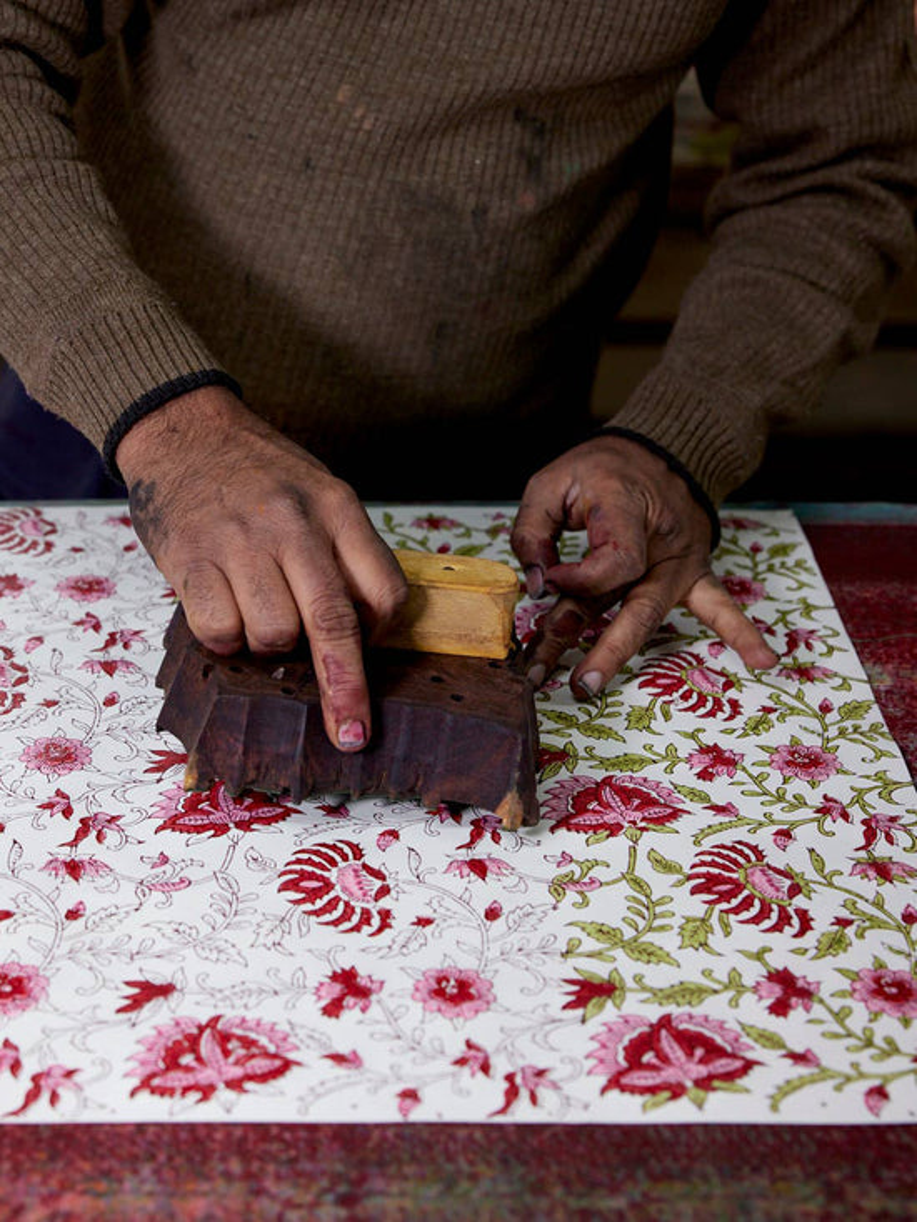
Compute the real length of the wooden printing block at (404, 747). Roughly 18.5 centimeters.
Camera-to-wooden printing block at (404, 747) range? Roughly 85.6 centimeters.
